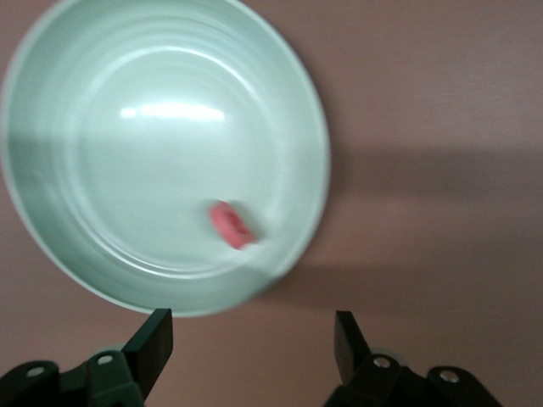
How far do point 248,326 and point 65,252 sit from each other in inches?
5.31

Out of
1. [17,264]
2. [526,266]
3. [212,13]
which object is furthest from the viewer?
[17,264]

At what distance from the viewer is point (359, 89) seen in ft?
0.647

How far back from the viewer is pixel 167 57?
201 millimetres

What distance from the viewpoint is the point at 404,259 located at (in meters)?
0.217

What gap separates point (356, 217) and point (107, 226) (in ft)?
0.560

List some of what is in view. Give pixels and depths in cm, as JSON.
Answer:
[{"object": "red letter", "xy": [231, 225], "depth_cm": 21.1}]

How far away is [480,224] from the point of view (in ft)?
0.681

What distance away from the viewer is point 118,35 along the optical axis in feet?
0.642

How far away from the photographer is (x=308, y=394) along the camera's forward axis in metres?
0.248

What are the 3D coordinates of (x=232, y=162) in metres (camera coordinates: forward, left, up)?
(0.211, 0.027, 0.029)

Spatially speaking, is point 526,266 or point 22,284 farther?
point 22,284

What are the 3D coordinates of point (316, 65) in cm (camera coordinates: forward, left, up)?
(19.7, -2.6, 8.5)

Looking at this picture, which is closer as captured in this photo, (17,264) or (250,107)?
(250,107)

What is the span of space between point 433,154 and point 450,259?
0.070 meters

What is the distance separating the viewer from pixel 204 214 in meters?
0.220

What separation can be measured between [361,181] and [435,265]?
76 millimetres

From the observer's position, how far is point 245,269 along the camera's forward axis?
0.217 metres
